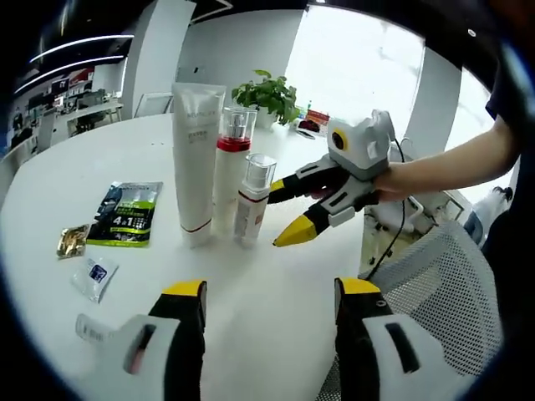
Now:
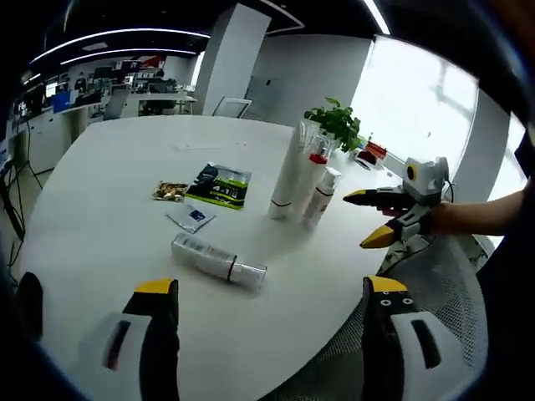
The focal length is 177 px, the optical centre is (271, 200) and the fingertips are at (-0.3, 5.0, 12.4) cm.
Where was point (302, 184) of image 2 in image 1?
[218, 188]
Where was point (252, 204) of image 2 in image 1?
[163, 231]
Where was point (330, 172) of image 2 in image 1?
[255, 164]
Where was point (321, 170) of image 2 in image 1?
[242, 162]
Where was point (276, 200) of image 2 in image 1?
[183, 223]
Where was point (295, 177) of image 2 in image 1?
[199, 183]
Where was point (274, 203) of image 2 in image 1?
[183, 228]
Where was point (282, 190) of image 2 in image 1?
[186, 209]
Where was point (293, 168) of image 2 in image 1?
[190, 171]
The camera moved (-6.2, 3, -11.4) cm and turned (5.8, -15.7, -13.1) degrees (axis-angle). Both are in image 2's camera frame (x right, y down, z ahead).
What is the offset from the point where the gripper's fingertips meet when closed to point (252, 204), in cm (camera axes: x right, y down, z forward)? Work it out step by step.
In image 1: (163, 231)
Lens distortion: too large to triangulate
Estimated depth ≈ 35.8 cm
Right of the camera = (x - centre x) × depth / focal length = (252 - 271) × 35.8 / 177 = -3.8 cm
Down from the camera = (y - centre y) × depth / focal length = (204 - 200) × 35.8 / 177 = 0.8 cm
From the fingertips = (right, down, depth) - fingertips = (-3.8, 0.8, 35.8) - (-0.3, 5.0, 12.4) = (-3.5, -4.2, 23.4) cm
Between the fingers? no
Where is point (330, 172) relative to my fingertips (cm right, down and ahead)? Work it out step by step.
In image 1: (255, 164)
Lens distortion: too large to triangulate
Estimated depth ≈ 28.5 cm
Right of the camera ≈ 10.0 cm
Down from the camera ≈ -4.7 cm
From the fingertips = (right, down, depth) - fingertips = (10.0, -4.7, 28.5) - (-0.3, 5.0, 12.4) = (10.3, -9.7, 16.1) cm
Between the fingers? no
